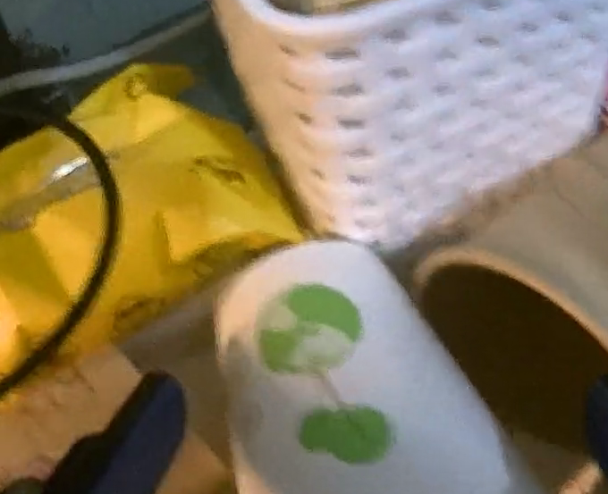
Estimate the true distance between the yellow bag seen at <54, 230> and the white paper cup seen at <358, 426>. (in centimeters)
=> Around 9.4 cm
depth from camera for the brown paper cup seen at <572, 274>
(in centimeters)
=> Around 10.0 cm
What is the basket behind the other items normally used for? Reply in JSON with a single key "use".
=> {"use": "storing and organising small items"}
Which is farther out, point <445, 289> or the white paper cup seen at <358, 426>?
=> Point <445, 289>
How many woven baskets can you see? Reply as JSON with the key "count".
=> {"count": 1}
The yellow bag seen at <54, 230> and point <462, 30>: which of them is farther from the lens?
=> The yellow bag seen at <54, 230>
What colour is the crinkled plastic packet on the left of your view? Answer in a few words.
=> Bright yellow
